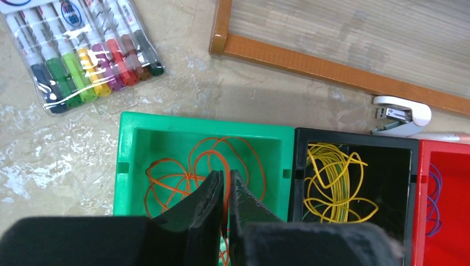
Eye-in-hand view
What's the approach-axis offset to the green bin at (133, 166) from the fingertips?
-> 0.6 centimeters.
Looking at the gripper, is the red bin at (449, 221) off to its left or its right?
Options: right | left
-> right
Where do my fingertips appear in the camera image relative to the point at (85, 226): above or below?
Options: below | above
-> above
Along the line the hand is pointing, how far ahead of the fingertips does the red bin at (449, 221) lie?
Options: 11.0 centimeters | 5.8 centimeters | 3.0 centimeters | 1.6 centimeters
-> 3.0 centimeters
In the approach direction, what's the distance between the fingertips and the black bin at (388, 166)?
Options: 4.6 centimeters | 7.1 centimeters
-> 4.6 centimeters
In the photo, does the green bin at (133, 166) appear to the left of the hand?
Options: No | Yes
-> Yes
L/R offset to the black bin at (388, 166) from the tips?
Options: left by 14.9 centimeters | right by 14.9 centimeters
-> right by 14.9 centimeters
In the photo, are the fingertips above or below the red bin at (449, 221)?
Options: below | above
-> above
